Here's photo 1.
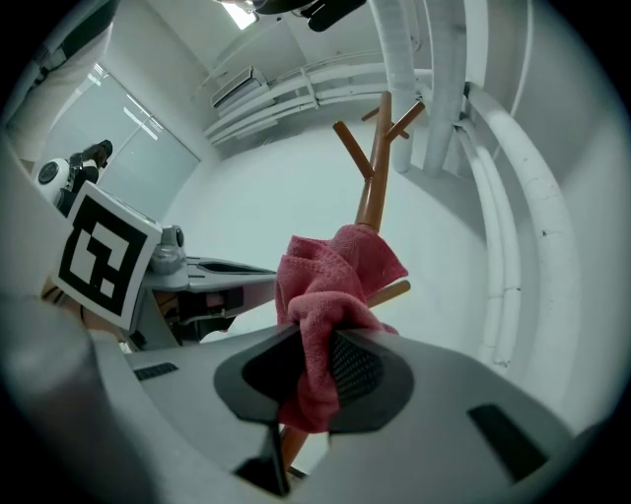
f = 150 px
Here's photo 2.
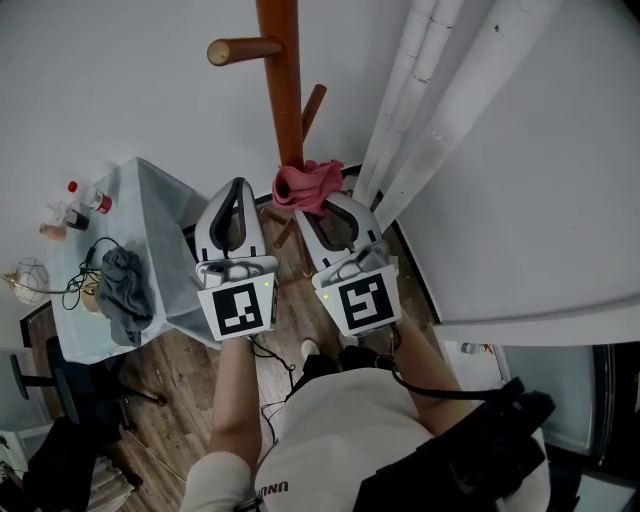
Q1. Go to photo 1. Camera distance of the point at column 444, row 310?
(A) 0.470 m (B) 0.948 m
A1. A

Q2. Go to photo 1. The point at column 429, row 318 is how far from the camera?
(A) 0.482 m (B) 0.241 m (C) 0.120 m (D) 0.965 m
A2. A

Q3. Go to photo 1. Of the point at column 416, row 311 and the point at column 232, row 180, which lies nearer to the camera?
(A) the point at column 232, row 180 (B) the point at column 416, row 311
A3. B

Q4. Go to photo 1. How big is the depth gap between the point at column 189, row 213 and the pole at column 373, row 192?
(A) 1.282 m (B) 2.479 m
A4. A

